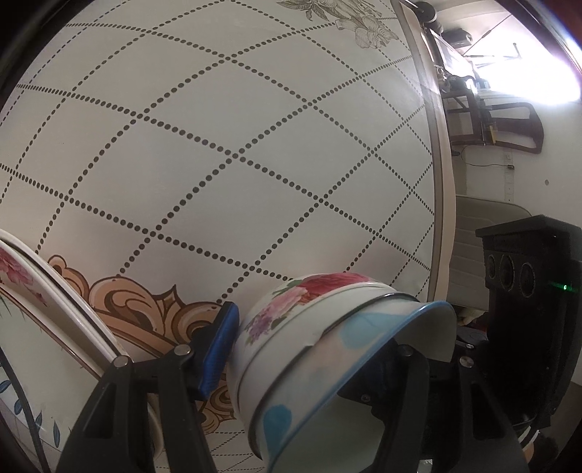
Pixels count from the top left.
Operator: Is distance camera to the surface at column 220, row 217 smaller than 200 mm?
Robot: Yes.
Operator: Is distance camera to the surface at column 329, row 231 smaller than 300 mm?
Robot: Yes.
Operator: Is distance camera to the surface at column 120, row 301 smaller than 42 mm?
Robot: No.
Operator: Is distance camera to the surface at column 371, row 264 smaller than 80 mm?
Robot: No.
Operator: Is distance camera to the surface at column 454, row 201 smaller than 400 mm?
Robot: Yes.
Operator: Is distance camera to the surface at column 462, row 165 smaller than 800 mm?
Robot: No.
